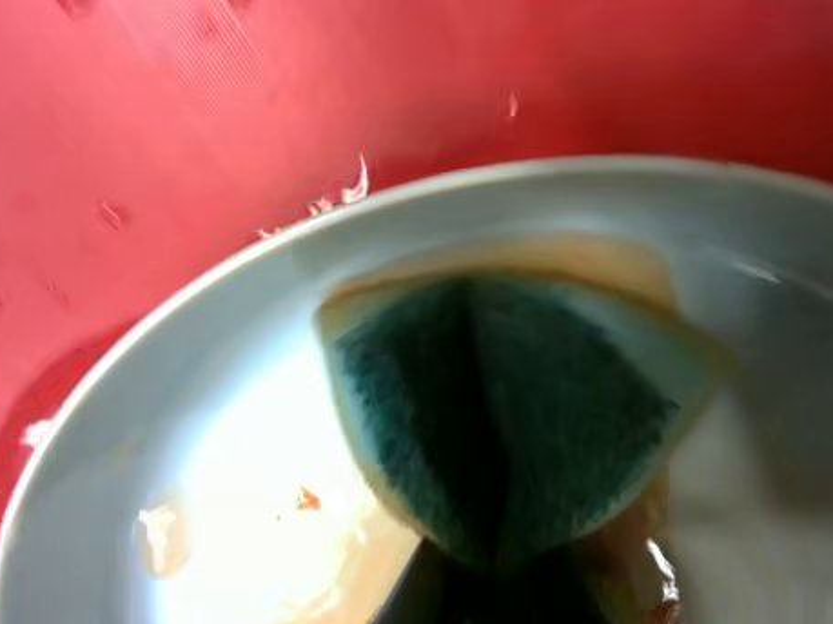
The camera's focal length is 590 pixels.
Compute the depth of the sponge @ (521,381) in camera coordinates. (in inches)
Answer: Depth: 3.2 in.
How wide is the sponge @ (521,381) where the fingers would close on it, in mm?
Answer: I'd say 37 mm.
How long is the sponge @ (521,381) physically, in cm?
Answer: It's 5.8 cm long.
